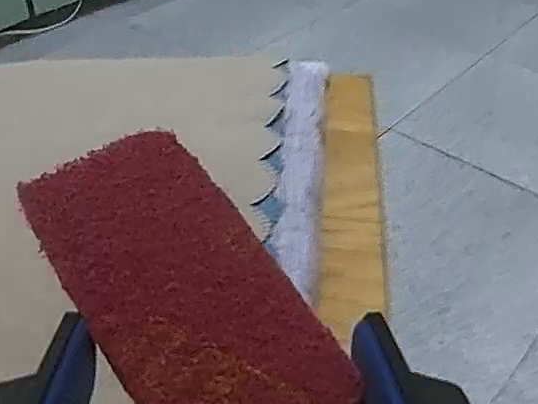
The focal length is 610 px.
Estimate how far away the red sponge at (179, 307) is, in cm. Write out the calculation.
Actual size: about 3.9 cm
Opposite edges: (104, 355), (267, 252)
Size in the image = sqrt((267 - 104)^2 + (355 - 252)^2) = 193 px
Depth = focal length * actual size / size in the image = 610 * 3.9 / 193 = 12.3 cm
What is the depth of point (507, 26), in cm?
162.8
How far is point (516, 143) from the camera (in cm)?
117.1
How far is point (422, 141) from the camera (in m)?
1.204
